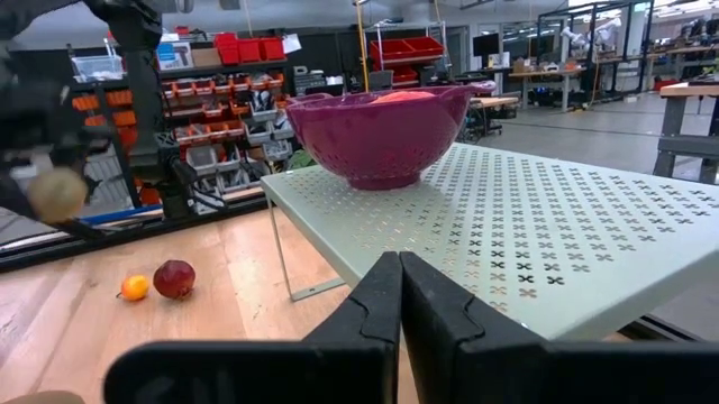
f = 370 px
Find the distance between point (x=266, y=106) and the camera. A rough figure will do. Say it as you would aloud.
two thousand four hundred twenty-five millimetres
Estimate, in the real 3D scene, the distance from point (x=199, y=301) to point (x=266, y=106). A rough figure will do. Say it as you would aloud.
two thousand one hundred sixty-eight millimetres
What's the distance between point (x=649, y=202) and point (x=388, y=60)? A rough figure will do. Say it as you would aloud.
four thousand nine hundred seventy millimetres
